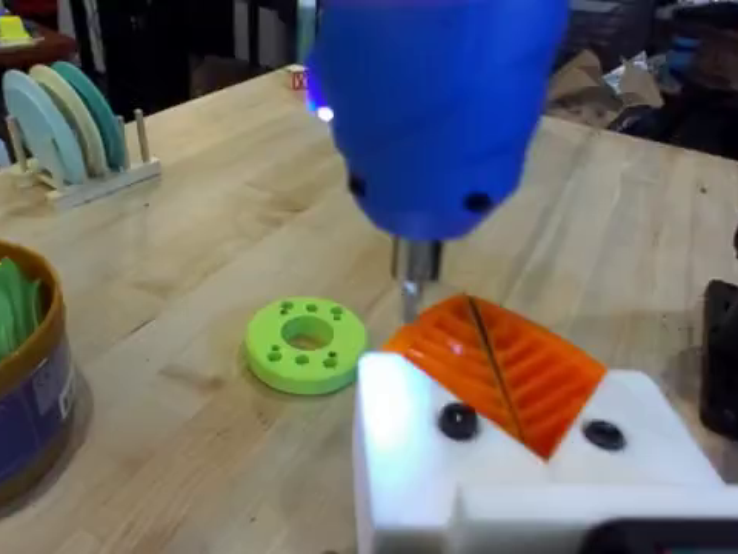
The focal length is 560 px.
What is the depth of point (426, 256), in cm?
14.5
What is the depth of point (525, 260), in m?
0.54
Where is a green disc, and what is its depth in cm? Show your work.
Position in the image: (306, 333)
Opposite edges: (246, 346), (366, 346)
Apparent span = 366 - 246 = 120 px
Physical span ≈ 8.4 cm
Distance = focal length · physical span / apparent span = 560 · 8.4 / 120 = 39.2 cm
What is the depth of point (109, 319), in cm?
42.8
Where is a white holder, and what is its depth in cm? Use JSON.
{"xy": [71, 194], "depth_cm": 55.8}
